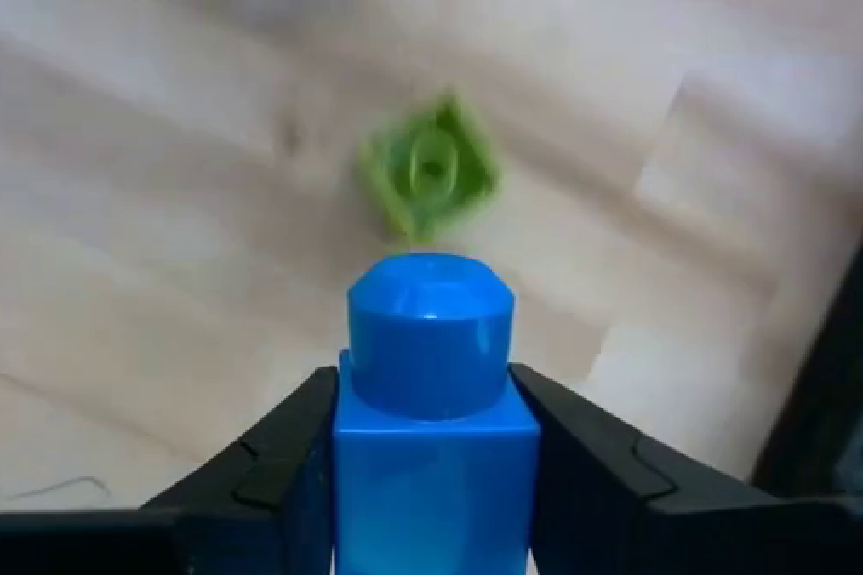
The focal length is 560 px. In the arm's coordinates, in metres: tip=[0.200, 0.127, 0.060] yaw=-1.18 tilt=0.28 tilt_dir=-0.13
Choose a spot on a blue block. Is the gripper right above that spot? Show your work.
Blue block: pixel (426, 432)
Spot straight below the gripper: (434, 398)
Gap right in the image: about -0.008 m
Gap up in the image: about 0.003 m
Image right, in the arm's axes = (cos(yaw), sin(yaw)) = (cos(-1.18), sin(-1.18)) = (0.381, -0.925)
Image up, in the arm's axes = (-sin(yaw), cos(yaw)) = (0.925, 0.381)
Move = gap right * image right + gap up * image up = -0.008 * (0.381, -0.925) + 0.003 * (0.925, 0.381) = (0.000, 0.009) m
Goal = tip + move = (0.200, 0.127) + (0.000, 0.009) = (0.200, 0.136) m
Length of the move = sqrt(0.000^2 + 0.009^2) = 0.009 m
Lined up (within 0.02 m)? 0.009 < 0.02, so yes
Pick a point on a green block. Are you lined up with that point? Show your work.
Green block: pixel (429, 164)
Spot straight below the gripper: (434, 398)
Gap right in the image: about 0.011 m
Gap up in the image: about 0.052 m
Image right, in the arm's axes = (cos(yaw), sin(yaw)) = (cos(-1.18), sin(-1.18)) = (0.381, -0.925)
Image up, in the arm's axes = (-sin(yaw), cos(yaw)) = (0.925, 0.381)
Move = gap right * image right + gap up * image up = 0.011 * (0.381, -0.925) + 0.052 * (0.925, 0.381) = (0.052, 0.010) m
Goal = tip + move = (0.200, 0.127) + (0.052, 0.010) = (0.252, 0.137) m
Length of the move = sqrt(0.052^2 + 0.010^2) = 0.053 m
Lined up (within 0.02 m)? 0.053 >= 0.02, so no
